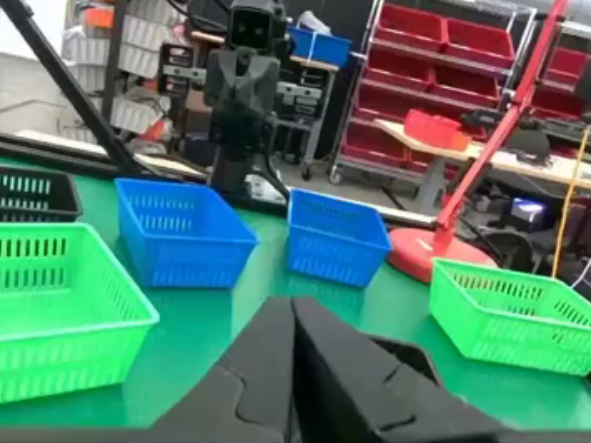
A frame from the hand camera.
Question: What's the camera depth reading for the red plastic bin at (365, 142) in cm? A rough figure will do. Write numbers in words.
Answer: four hundred forty-six centimetres

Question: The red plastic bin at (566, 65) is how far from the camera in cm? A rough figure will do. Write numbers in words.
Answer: three hundred eighty centimetres

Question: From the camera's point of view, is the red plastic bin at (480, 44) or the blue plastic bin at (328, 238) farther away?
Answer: the red plastic bin

